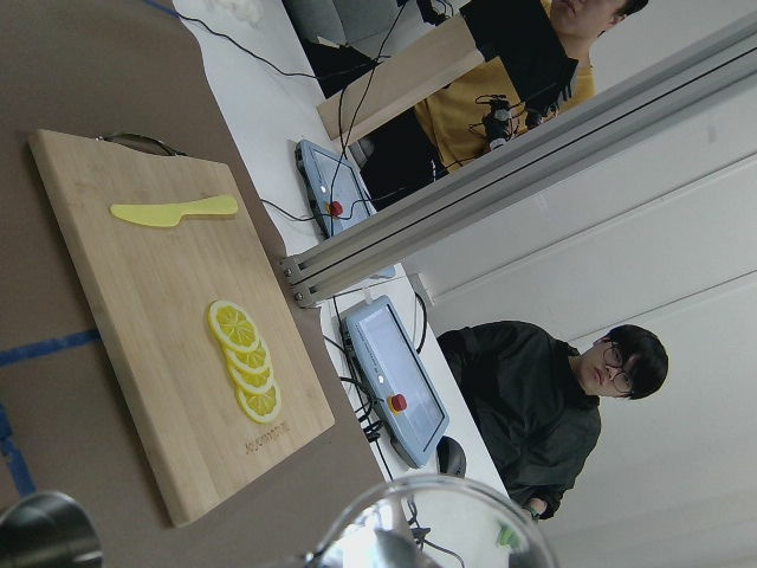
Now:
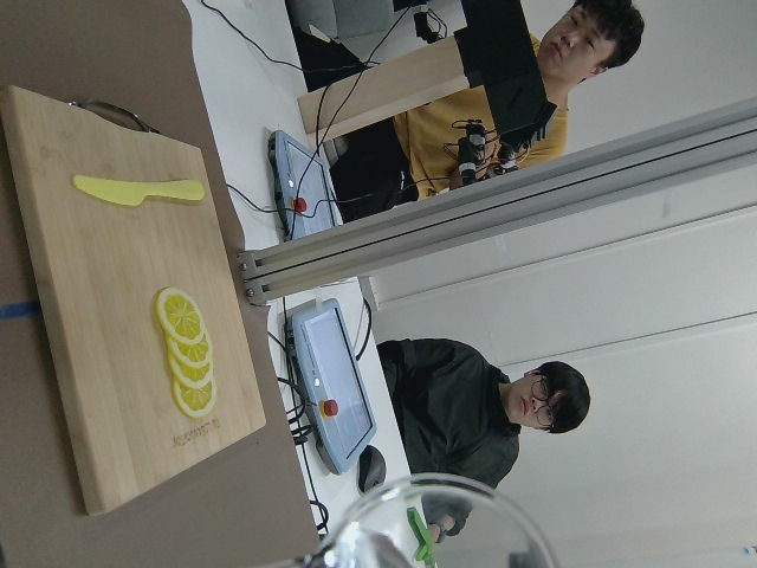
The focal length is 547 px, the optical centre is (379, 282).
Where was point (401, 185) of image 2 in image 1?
[433, 174]
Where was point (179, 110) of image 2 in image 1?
[201, 132]
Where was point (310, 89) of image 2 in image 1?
[327, 95]
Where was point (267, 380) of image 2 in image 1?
[330, 379]
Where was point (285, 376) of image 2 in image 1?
[348, 376]
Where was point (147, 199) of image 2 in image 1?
[184, 218]
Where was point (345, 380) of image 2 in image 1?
[409, 374]
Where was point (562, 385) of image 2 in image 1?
[635, 347]
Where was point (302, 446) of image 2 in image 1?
[376, 443]
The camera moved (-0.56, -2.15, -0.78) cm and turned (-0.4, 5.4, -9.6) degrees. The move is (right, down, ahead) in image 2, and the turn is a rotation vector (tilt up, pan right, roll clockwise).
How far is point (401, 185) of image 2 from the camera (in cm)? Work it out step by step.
In image 1: (433, 174)
Lens distortion: small
Without the rotation = (433, 174) rotated by (0.4, -5.4, 9.6) degrees = (399, 177)
Parallax in y = 177 - 185 = -8 px, too small to triangulate
Depth ≈ 163.8 cm
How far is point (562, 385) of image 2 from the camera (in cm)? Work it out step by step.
In image 1: (635, 347)
Lens distortion: small
Without the rotation = (635, 347) rotated by (0.4, -5.4, 9.6) degrees = (561, 377)
Parallax in y = 377 - 385 = -8 px, too small to triangulate
Depth ≈ 158.3 cm
